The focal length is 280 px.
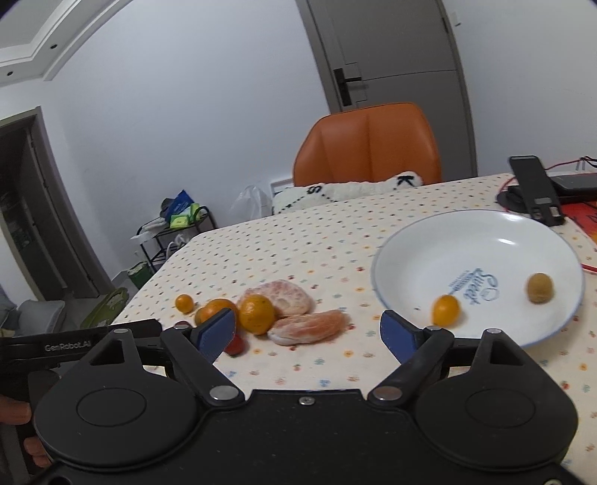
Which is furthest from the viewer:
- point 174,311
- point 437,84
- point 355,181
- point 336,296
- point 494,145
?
point 437,84

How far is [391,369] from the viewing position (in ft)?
0.646

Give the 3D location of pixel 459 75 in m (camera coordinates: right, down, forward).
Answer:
(0.945, -1.064, 1.300)

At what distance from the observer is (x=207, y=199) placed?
195.3 cm

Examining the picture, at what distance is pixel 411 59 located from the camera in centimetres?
131.7

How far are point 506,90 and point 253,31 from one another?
148.3cm

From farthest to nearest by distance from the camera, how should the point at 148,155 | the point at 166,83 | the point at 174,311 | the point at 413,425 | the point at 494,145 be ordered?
the point at 148,155 → the point at 166,83 → the point at 494,145 → the point at 174,311 → the point at 413,425

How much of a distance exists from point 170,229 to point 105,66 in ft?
5.064

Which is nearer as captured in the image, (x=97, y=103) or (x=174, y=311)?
(x=174, y=311)

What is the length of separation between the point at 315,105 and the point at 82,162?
7.150 feet

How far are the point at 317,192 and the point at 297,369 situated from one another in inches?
25.63

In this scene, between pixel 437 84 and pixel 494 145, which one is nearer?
pixel 494 145

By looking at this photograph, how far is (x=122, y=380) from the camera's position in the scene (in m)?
0.052

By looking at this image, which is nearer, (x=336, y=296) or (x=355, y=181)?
(x=336, y=296)

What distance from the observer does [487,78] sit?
3.415 feet

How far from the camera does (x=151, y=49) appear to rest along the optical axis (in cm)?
140.1

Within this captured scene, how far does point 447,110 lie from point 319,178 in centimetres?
118.5

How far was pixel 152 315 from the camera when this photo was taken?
0.361 metres

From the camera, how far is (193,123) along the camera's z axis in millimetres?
1682

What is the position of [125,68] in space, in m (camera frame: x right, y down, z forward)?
(-1.402, -1.370, 1.469)

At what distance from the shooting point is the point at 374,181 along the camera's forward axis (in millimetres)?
841

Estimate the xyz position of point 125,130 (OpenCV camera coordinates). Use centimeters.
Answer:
(-143.7, -92.1, 172.6)

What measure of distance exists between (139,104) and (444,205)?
7.105ft
